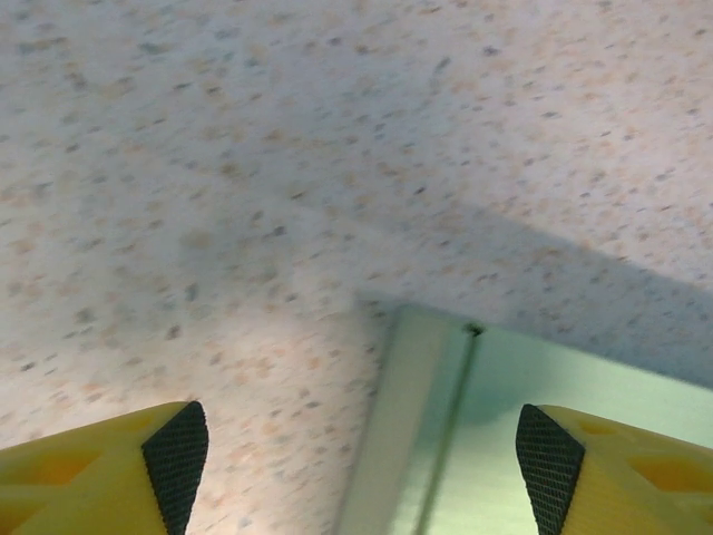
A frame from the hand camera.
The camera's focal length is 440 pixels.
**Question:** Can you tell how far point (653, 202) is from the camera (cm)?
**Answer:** 16.0 cm

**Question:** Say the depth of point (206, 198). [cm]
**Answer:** 12.0 cm

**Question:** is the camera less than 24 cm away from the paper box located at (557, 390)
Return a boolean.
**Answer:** true

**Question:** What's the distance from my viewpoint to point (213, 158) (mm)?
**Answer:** 120 mm

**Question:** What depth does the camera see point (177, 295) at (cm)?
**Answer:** 11.9 cm

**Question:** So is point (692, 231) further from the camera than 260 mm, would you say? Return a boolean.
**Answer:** false

